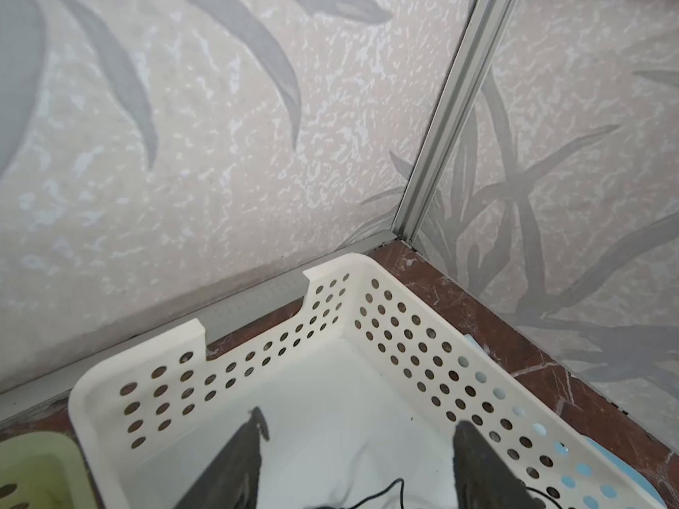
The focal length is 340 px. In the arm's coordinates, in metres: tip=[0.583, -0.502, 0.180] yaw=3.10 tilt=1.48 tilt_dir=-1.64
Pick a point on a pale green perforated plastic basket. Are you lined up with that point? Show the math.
Pale green perforated plastic basket: at (12, 499)
Where the gripper would land if lowered straight down: below the image
Gap right in the image ≈ -0.116 m
Gap up in the image ≈ 0.013 m
Image right, in the arm's axes = (cos(yaw), sin(yaw)) = (cos(3.10), sin(3.10)) = (-0.999, 0.042)
Image up, in the arm's axes = (-sin(yaw), cos(yaw)) = (-0.042, -0.999)
Move = gap right * image right + gap up * image up = -0.116 * (-0.999, 0.042) + 0.013 * (-0.042, -0.999) = (0.115, -0.018) m
New position = tip + move = (0.583, -0.502) + (0.115, -0.018) = (0.698, -0.520) m
Length of the move = sqrt(0.115^2 + (-0.018)^2) = 0.116 m
Lined up (within 0.02 m)? 0.116 >= 0.02, so no
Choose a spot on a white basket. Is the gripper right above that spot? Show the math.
White basket: at (364, 377)
Where the gripper would land if lowered straight down: below the image
Gap right in the image ≈ 0.048 m
Gap up in the image ≈ 0.141 m
Image right, in the arm's axes = (cos(yaw), sin(yaw)) = (cos(3.10), sin(3.10)) = (-0.999, 0.042)
Image up, in the arm's axes = (-sin(yaw), cos(yaw)) = (-0.042, -0.999)
Move = gap right * image right + gap up * image up = 0.048 * (-0.999, 0.042) + 0.141 * (-0.042, -0.999) = (-0.054, -0.139) m
New position = tip + move = (0.583, -0.502) + (-0.054, -0.139) = (0.529, -0.641) m
Length of the move = sqrt((-0.054)^2 + (-0.139)^2) = 0.149 m
Lined up (within 0.02 m)? 0.149 >= 0.02, so no
